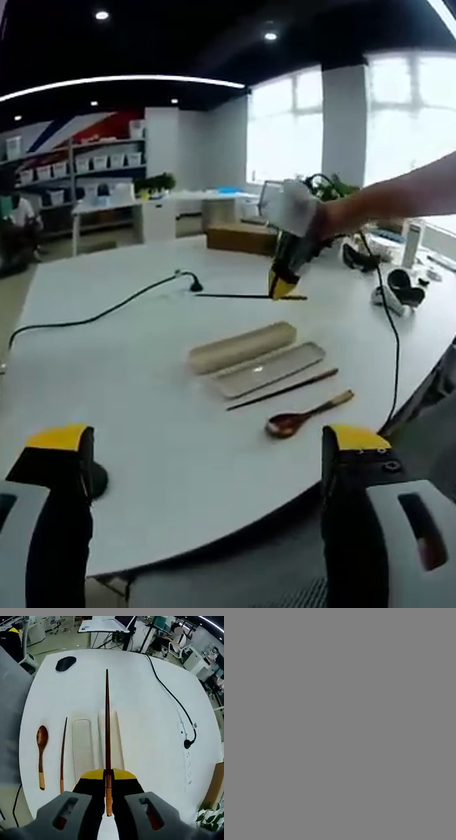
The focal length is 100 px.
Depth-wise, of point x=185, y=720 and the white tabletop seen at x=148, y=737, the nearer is the white tabletop seen at x=148, y=737.
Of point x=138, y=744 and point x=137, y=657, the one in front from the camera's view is point x=138, y=744.
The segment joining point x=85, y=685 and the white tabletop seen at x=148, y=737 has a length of 10.9 inches.
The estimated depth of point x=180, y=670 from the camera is 20.6 inches.
